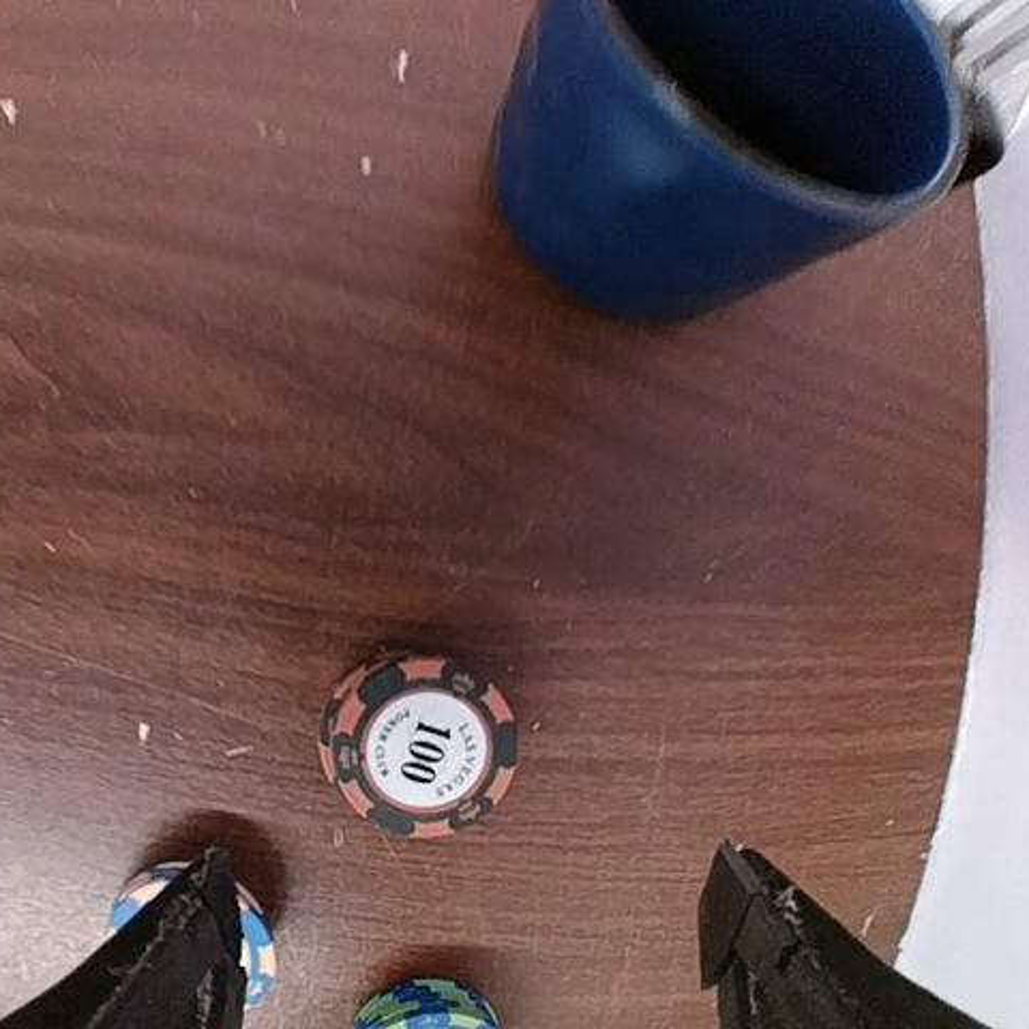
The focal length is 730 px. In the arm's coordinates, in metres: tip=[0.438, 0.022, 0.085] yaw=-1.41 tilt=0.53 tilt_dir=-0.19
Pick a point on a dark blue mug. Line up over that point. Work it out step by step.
Dark blue mug: pixel (693, 148)
Going straight down, the gripper lands at: (426, 788)
Error right in the picture ≈ 0.036 m
Error up in the picture ≈ 0.111 m
Picture right, in the arm's axes = (cos(yaw), sin(yaw)) = (cos(-1.41), sin(-1.41)) = (0.160, -0.987)
Picture up, in the arm's axes = (-sin(yaw), cos(yaw)) = (0.987, 0.160)
Move = error right × picture right + error up × picture up = 0.036 × (0.160, -0.987) + 0.111 × (0.987, 0.160) = (0.115, -0.018) m
New position = tip + move = (0.438, 0.022) + (0.115, -0.018) = (0.553, 0.004) m
Distance to move = √(0.115² + (-0.018)²) = 0.116 m
Already lined up (within 0.02 m)? 0.116 ≥ 0.02, so no
